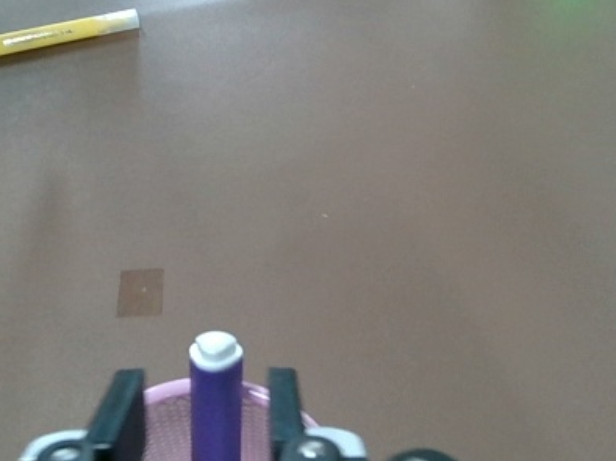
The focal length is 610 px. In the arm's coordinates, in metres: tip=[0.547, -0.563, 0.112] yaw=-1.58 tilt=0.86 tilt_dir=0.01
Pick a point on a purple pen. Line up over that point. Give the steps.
Purple pen: at (216, 353)
Spot straight below the gripper: (205, 403)
Gap right in the image ≈ 0.004 m
Gap up in the image ≈ 0.008 m
Image right, in the arm's axes = (cos(yaw), sin(yaw)) = (cos(-1.58), sin(-1.58)) = (-0.009, -1.000)
Image up, in the arm's axes = (-sin(yaw), cos(yaw)) = (1.000, -0.009)
Move = gap right × image right + gap up × image up = 0.004 × (-0.009, -1.000) + 0.008 × (1.000, -0.009) = (0.008, -0.004) m
Goal = tip + move = (0.547, -0.563) + (0.008, -0.004) = (0.555, -0.567) m
Length of the move = √(0.008² + (-0.004)²) = 0.009 m
Lined up before the move (within 0.02 m)? 0.009 < 0.02, so yes
